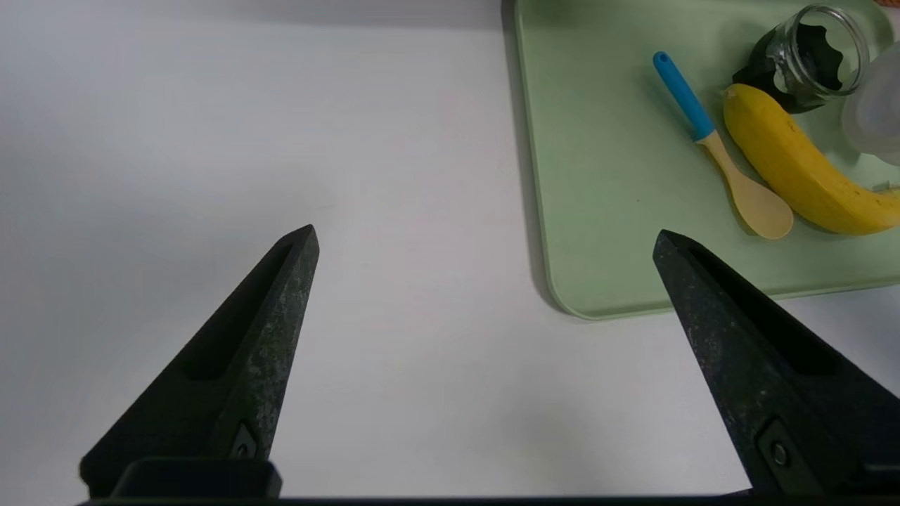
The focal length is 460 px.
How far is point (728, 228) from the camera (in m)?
0.364
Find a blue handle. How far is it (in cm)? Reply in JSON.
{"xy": [673, 79], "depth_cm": 34.8}
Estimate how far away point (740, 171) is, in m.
0.373
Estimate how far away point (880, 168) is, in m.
0.411
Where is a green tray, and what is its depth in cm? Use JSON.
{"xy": [626, 178], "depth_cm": 34.9}
